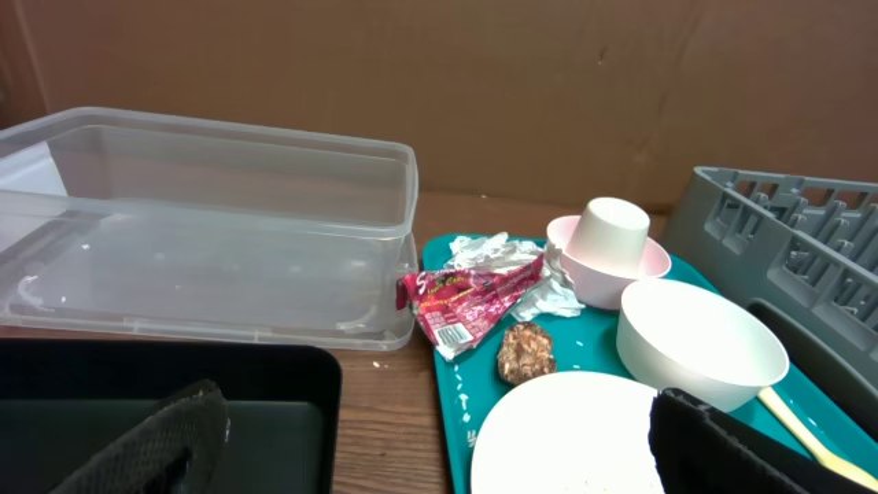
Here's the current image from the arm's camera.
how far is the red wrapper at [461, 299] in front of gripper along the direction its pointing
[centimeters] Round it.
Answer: roughly 24 cm
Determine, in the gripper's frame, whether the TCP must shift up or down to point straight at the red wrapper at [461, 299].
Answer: down
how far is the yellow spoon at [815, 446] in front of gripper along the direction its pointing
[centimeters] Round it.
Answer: roughly 15 cm
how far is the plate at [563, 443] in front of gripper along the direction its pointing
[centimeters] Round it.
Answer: roughly 13 cm
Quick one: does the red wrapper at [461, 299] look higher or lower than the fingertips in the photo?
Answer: higher
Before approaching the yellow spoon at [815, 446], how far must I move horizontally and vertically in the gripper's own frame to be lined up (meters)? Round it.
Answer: right by 0.26 m, down by 0.19 m
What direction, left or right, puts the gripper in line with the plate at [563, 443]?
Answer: right
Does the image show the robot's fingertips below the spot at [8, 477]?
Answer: no
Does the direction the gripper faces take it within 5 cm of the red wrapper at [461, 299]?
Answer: no
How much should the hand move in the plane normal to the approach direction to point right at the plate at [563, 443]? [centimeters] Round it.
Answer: right by 8 cm, down by 16 cm
